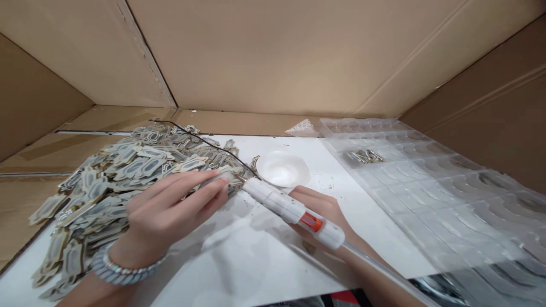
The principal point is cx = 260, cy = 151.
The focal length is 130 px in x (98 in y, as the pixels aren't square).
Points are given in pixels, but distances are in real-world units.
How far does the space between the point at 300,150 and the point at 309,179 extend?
0.12 meters

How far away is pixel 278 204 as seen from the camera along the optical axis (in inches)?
5.10

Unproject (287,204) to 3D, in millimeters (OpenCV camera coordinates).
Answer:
(26, 68, 130)

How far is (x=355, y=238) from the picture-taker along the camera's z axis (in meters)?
0.16

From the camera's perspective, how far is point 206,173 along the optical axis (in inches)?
5.99

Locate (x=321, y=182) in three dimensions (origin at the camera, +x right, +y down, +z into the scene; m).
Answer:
(0.146, 0.097, 0.323)

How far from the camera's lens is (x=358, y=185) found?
1.077 ft

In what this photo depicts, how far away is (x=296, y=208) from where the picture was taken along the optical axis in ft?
0.42

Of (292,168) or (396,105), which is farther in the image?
(396,105)

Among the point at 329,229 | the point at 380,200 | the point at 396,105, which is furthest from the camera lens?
the point at 396,105

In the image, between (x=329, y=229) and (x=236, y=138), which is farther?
(x=236, y=138)

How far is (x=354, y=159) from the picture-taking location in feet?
1.18

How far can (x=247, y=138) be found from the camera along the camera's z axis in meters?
0.42

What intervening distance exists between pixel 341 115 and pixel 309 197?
1.861ft

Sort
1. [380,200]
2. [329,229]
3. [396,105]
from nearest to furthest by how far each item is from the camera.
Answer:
[329,229] < [380,200] < [396,105]

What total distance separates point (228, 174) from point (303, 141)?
12.50 inches

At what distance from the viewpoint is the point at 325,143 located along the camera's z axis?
1.418 ft

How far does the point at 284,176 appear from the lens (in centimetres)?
29.7

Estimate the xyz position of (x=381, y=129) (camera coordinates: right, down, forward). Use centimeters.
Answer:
(45.9, -11.5, 51.0)

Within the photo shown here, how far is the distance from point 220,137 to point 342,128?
1.378 feet

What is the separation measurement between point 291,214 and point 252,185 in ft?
0.18

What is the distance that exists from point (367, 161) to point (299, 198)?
0.29 meters

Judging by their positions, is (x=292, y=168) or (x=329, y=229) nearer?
(x=329, y=229)
